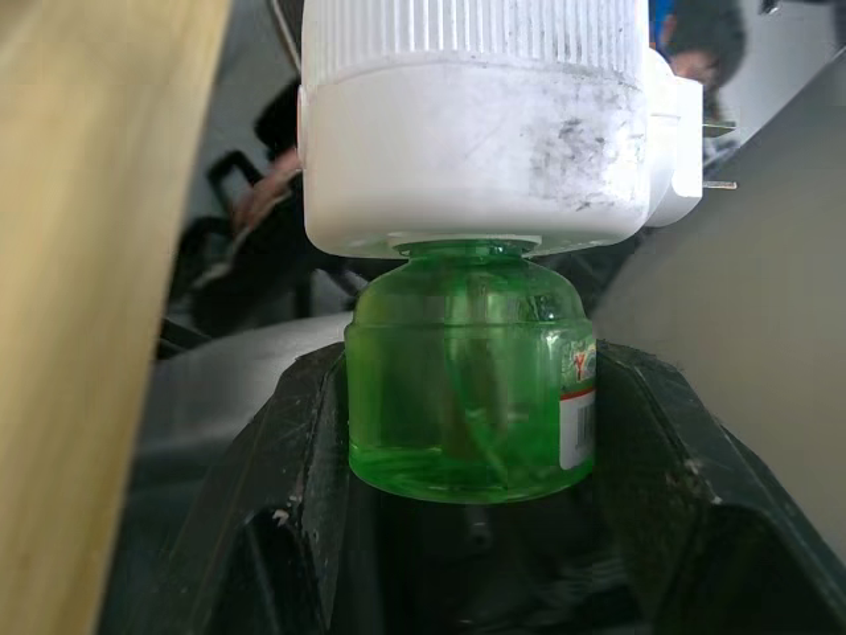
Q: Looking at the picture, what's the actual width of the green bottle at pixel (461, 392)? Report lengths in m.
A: 0.038m
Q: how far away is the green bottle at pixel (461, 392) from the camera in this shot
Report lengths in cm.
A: 7.5cm
